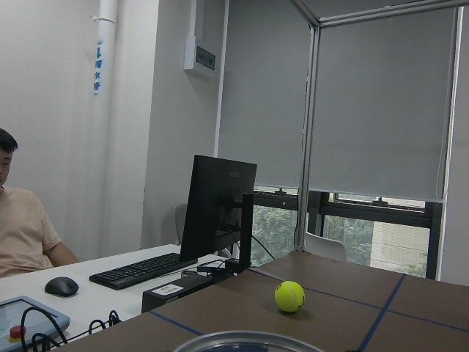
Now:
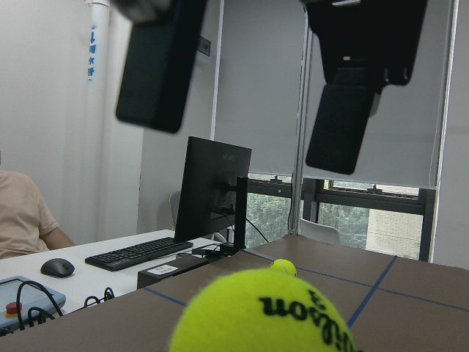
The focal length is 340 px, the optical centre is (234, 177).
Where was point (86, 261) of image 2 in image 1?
[91, 279]
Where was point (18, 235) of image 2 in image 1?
[22, 251]
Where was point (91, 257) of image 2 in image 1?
[96, 274]
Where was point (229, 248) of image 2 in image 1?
[234, 266]
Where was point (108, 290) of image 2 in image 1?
[112, 313]
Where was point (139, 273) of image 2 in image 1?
[144, 293]
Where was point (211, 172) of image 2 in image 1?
[216, 189]
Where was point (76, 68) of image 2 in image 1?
[82, 83]
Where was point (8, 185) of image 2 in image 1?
[13, 200]
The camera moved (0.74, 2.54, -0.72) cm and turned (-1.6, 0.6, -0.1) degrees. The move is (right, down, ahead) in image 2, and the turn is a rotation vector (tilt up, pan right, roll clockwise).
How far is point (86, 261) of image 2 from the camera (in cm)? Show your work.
Same point in image 1: (91, 279)
Lens distortion: small
Without the rotation = (91, 279) rotated by (1.6, -0.6, 0.1) degrees = (88, 269)
Shift in y = 269 - 261 = 8 px, too small to triangulate
Depth ~ 114.7 cm
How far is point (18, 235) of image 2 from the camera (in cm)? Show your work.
Same point in image 1: (22, 251)
Lens distortion: small
Without the rotation = (22, 251) rotated by (1.6, -0.6, 0.1) degrees = (18, 241)
Shift in y = 241 - 235 = 6 px, too small to triangulate
Depth ~ 139.7 cm
